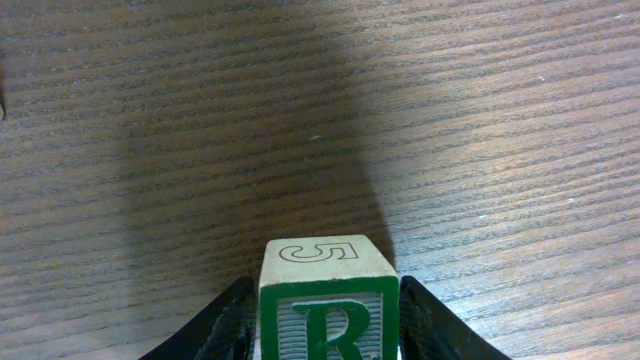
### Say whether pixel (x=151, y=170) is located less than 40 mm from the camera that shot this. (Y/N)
N

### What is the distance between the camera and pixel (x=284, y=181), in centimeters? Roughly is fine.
approximately 9 cm

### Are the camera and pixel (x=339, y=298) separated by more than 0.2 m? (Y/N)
N

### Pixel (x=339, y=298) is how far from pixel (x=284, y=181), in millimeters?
approximately 39 mm

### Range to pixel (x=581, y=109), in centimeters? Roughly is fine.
approximately 10 cm

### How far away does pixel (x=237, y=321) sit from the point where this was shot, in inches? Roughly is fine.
approximately 3 in

